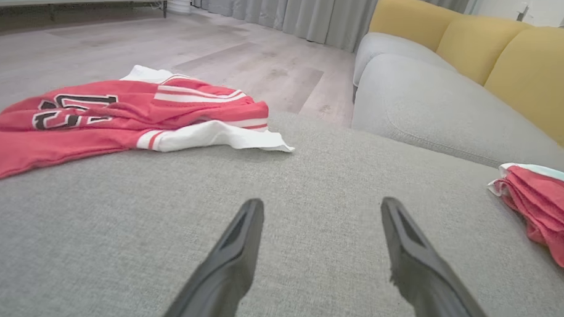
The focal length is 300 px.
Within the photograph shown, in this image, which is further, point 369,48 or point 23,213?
point 369,48

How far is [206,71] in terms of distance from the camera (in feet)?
5.86

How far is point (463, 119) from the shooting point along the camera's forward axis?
0.68 m

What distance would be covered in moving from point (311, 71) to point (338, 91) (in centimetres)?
41.4

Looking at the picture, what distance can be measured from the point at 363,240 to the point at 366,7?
3.73 metres

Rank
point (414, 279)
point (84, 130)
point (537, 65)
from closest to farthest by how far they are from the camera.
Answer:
point (414, 279), point (84, 130), point (537, 65)

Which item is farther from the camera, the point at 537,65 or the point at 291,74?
the point at 291,74

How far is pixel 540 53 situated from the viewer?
3.559ft

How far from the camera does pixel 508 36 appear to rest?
142.2cm

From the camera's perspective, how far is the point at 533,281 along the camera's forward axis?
21.3 cm

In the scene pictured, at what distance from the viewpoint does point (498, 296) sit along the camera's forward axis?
0.20 meters

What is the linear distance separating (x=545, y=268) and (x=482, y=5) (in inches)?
129.66

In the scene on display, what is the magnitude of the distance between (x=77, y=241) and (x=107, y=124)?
134 millimetres

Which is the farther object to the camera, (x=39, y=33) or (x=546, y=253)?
(x=39, y=33)

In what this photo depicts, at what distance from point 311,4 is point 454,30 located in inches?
70.53

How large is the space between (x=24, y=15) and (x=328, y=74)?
77.69 inches

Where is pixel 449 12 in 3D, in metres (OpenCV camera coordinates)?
(1.420, -1.254, 2.474)

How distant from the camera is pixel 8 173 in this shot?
0.24 m

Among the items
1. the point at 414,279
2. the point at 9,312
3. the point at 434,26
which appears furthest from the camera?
the point at 434,26

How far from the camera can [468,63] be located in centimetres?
172.4

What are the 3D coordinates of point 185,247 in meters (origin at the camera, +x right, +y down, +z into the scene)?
(-0.064, 0.060, 0.205)

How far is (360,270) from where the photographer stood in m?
0.20

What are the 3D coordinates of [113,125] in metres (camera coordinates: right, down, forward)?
(-0.155, -0.030, 0.302)
